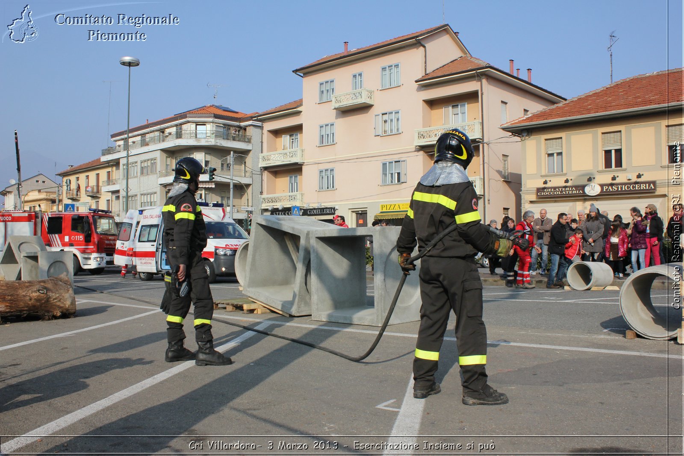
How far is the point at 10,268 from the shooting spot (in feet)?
47.1

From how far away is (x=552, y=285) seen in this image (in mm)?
14172

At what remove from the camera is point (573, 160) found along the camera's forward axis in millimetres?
30312

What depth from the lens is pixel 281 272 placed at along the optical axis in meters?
10.9

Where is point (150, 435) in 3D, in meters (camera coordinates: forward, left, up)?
(3.90, 1.25, -1.36)

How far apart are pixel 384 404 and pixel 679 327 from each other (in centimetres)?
426

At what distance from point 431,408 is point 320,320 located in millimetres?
4631

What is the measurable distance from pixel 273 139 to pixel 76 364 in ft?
146

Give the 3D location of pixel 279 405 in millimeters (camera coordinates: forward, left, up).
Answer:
(4570, 480, -1360)

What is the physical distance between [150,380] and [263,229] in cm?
511

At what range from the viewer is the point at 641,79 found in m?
29.8

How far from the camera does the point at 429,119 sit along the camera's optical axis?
38.3m

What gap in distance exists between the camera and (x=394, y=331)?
791cm

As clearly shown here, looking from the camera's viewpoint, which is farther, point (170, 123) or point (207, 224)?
point (170, 123)

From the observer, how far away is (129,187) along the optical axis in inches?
2498

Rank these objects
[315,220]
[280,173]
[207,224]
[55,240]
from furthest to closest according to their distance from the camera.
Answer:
[280,173], [55,240], [207,224], [315,220]

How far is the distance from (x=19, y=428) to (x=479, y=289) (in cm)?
341

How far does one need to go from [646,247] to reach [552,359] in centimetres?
976

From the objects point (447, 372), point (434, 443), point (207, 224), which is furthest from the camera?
point (207, 224)

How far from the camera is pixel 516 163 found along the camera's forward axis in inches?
1495

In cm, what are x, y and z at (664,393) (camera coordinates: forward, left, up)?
(464, -251, -129)

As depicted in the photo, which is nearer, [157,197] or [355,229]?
[355,229]

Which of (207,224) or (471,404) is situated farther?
(207,224)
